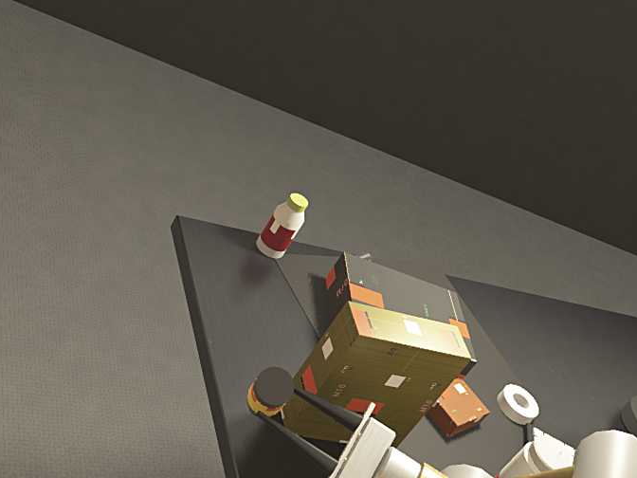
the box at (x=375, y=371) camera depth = 1.1 m
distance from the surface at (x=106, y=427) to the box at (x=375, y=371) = 1.2 m
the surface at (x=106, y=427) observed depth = 2.2 m
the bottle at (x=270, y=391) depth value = 1.0 m
